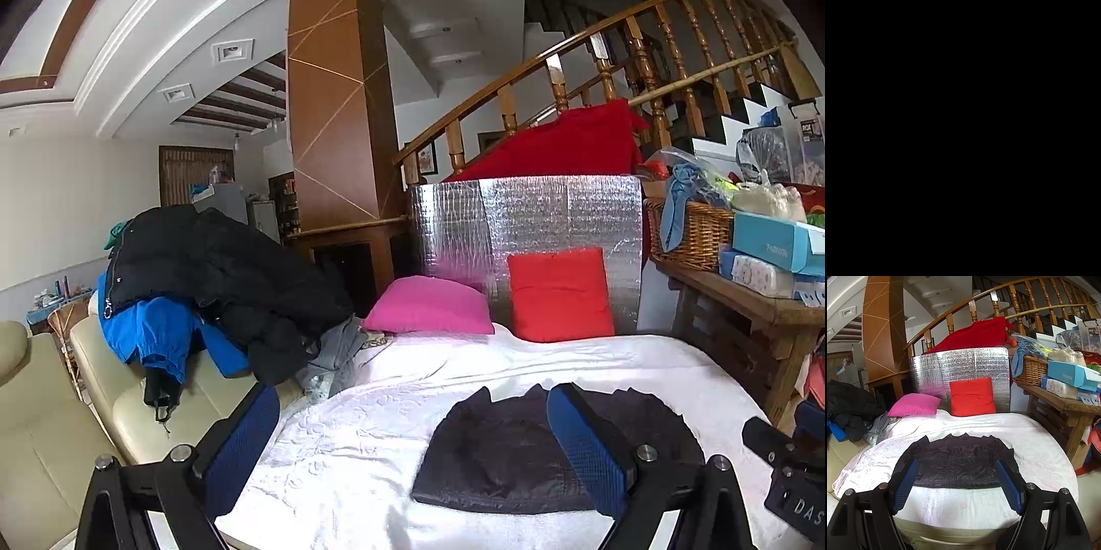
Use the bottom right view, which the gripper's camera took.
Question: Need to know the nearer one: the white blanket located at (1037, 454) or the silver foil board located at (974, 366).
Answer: the white blanket

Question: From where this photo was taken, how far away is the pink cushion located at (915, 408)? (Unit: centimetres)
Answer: about 90.7 centimetres

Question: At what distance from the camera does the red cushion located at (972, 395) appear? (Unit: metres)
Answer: about 1.174 metres

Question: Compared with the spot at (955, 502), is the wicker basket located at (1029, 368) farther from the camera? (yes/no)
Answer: yes

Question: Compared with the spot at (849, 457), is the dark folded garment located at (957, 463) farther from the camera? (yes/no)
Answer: no

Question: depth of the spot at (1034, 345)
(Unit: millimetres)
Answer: about 707 millimetres

